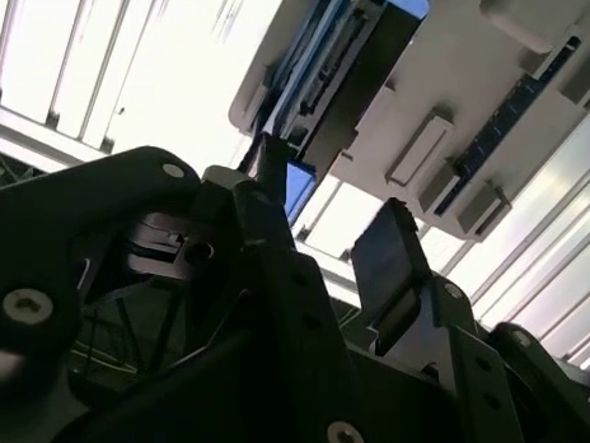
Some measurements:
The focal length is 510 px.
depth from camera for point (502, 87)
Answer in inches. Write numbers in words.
Thirteen inches
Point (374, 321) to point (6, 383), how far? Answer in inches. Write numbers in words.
Three inches
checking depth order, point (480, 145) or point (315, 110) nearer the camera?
Point (315, 110)
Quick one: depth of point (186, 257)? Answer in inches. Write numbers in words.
Four inches
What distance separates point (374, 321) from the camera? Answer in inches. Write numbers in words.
Five inches
